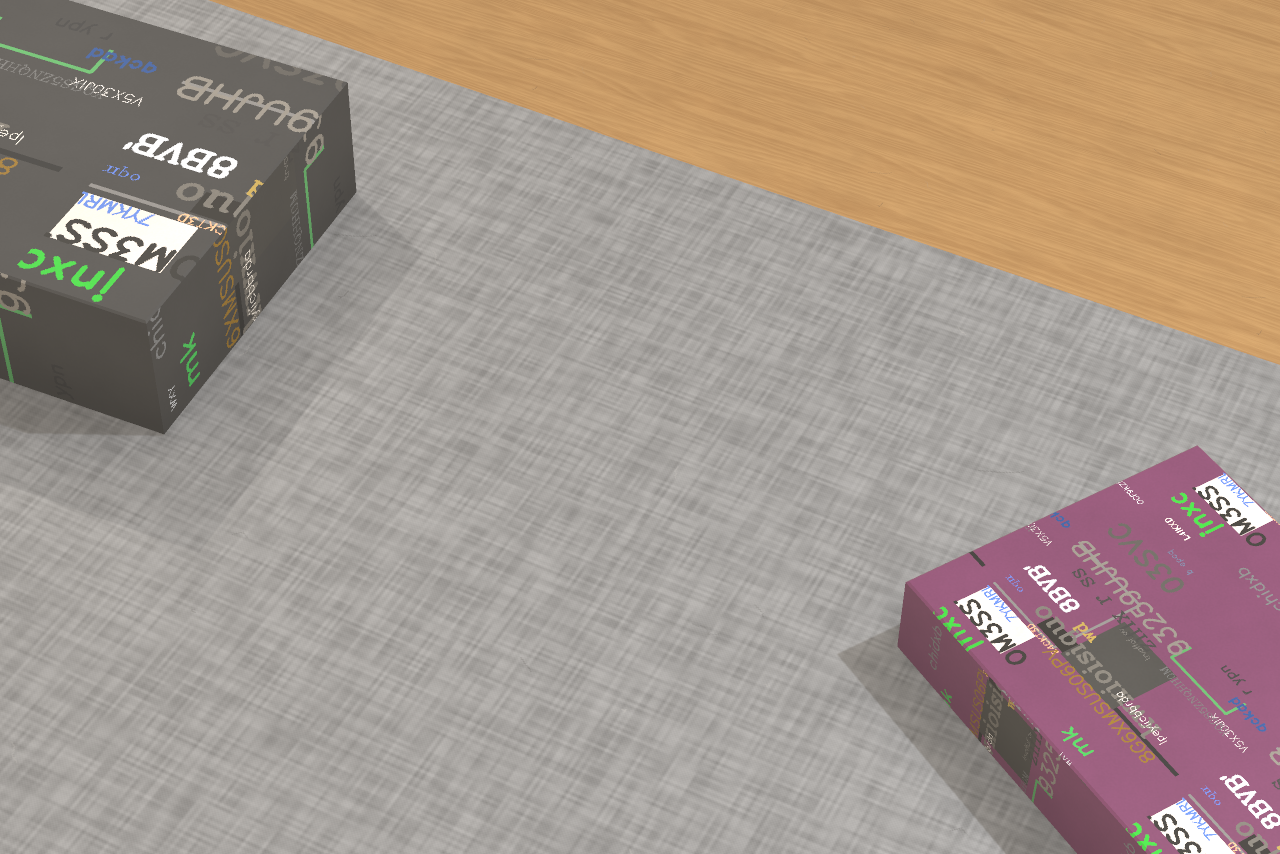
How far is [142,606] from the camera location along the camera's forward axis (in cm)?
94.1

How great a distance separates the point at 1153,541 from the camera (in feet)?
3.023

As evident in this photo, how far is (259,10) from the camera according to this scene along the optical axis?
2.495m

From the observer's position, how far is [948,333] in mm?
1045

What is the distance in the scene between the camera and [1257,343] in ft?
7.214

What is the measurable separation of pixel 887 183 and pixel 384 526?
1421 mm

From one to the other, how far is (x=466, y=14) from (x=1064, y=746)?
173.3 cm

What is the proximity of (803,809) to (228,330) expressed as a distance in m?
0.301

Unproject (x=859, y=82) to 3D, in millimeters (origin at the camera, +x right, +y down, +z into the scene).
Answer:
(199, -313, 2432)

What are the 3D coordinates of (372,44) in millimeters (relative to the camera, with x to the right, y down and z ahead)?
(-246, -351, 2461)

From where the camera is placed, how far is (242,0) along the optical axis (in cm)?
250.5

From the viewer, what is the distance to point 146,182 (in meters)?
1.012

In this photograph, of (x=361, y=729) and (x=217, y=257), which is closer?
(x=361, y=729)

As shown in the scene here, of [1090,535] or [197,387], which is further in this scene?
[197,387]

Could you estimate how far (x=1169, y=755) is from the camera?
85.7cm

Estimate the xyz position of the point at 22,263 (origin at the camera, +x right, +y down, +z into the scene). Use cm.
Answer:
(-22.6, -6.0, 97.9)

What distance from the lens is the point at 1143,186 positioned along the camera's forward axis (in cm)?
233.6

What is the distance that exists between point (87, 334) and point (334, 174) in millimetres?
140

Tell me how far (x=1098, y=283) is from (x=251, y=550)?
4.591ft

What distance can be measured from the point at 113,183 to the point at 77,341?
6.7cm

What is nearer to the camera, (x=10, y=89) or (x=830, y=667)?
(x=830, y=667)
